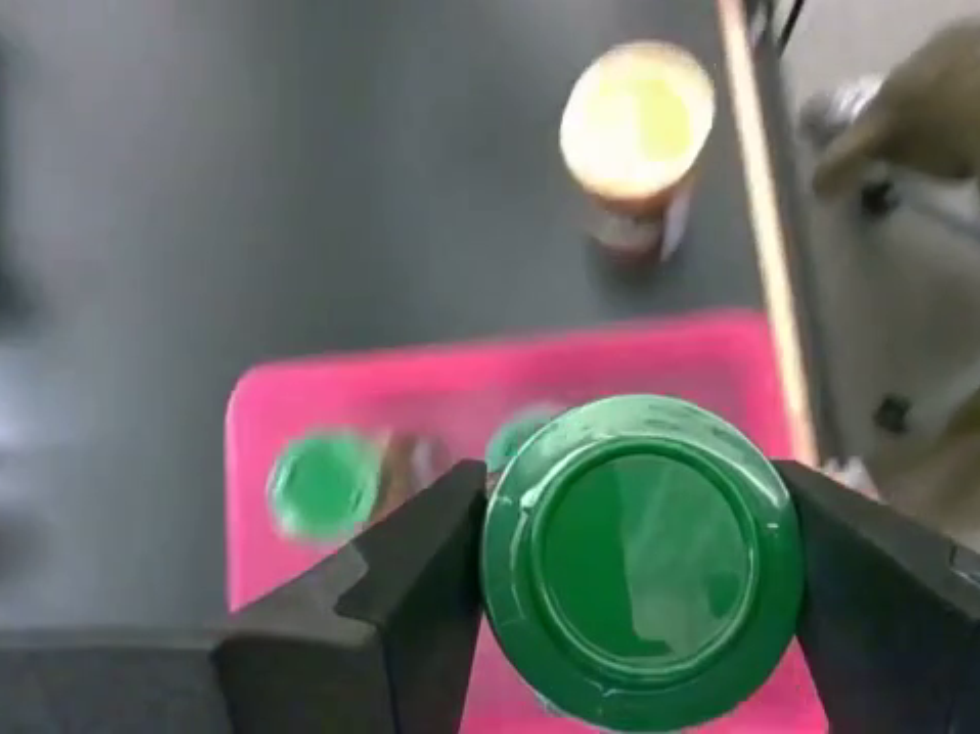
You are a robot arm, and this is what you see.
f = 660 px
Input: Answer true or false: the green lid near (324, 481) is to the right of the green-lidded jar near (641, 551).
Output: false
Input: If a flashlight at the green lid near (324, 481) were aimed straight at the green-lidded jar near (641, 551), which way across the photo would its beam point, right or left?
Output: right
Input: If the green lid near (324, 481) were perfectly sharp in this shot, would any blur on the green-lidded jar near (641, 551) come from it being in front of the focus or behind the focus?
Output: in front of the focus
